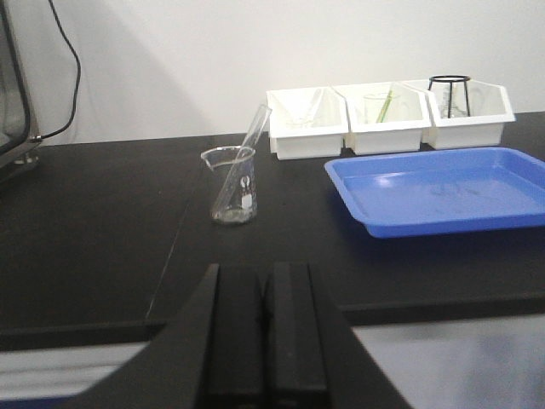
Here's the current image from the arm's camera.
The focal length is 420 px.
Pixel (379,58) to pixel (466,27), how far? Measure in millimetres. 215 millimeters
What distance is there between pixel (100,208) and pixel (57,211)? Measure in millimetres. 68 millimeters
I'm trying to figure out if pixel (100,208) or pixel (170,150) is closer to the camera. Which? pixel (100,208)
